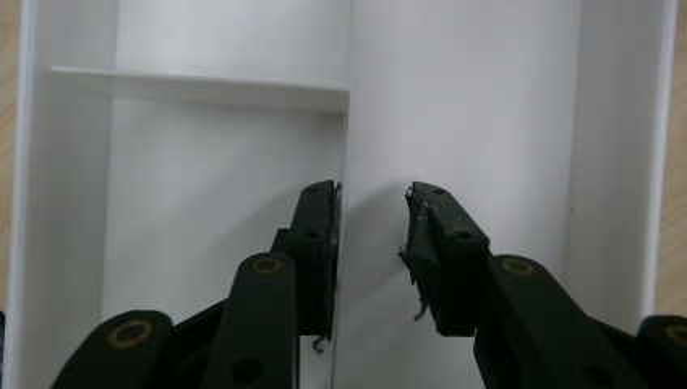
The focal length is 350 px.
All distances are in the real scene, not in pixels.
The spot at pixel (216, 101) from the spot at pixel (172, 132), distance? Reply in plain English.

Measured in 3D, the distance from the spot at pixel (216, 101) to the spot at pixel (172, 132) is 0.7 inches.

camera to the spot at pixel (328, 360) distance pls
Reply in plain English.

The image puts the spot at pixel (328, 360) at a depth of 4.7 inches.

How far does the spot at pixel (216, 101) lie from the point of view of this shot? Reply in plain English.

Relative to the camera, the spot at pixel (216, 101) sits at a depth of 4.3 inches.

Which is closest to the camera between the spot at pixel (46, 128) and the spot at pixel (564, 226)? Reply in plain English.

Of the spot at pixel (46, 128) and the spot at pixel (564, 226), nearest the camera position is the spot at pixel (46, 128).

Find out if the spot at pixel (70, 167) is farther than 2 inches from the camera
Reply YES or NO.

YES.

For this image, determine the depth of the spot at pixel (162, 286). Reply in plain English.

The depth of the spot at pixel (162, 286) is 4.6 inches.

